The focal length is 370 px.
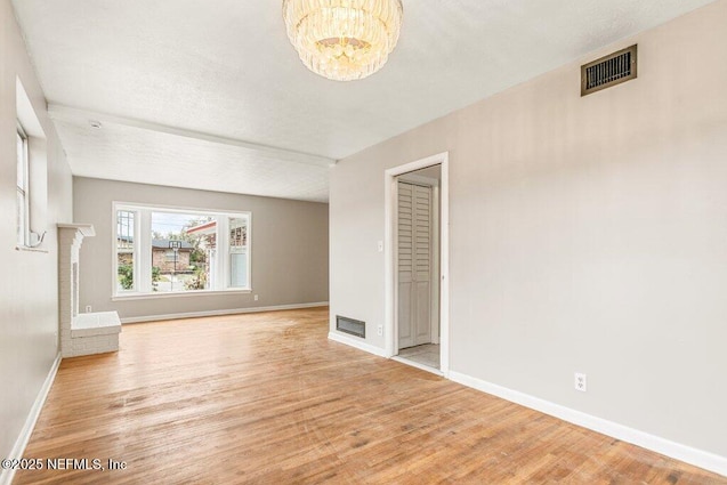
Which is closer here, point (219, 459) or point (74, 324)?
point (219, 459)

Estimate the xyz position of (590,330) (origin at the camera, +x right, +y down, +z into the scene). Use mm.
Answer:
(1482, 573, 2386)

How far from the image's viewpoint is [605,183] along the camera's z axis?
2329 mm

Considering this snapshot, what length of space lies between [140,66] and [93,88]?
26.6 inches

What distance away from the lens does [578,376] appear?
2443mm

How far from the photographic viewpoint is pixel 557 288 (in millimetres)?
2574

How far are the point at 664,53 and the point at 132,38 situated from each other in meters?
3.13

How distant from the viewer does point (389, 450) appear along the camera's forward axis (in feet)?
6.95

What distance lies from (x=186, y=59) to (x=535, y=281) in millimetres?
2904

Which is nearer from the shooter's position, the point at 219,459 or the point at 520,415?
the point at 219,459

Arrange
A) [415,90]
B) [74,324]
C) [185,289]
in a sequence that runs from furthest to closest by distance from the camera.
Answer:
[185,289], [74,324], [415,90]

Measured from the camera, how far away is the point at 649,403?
2124mm

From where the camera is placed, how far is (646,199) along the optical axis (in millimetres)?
2152

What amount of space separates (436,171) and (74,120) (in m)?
3.78

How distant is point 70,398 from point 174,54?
8.95ft

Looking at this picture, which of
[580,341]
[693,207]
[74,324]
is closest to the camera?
[693,207]

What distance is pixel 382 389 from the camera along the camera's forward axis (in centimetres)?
308

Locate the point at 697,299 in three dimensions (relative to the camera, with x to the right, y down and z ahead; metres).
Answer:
(1.80, 0.31, 1.96)

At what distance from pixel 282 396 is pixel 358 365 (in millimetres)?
1036

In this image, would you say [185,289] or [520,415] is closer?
[520,415]

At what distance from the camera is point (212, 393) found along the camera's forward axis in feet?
9.89

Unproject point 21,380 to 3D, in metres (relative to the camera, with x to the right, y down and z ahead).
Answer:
(-1.99, 0.80, 2.13)

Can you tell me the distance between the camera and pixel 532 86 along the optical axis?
2738mm
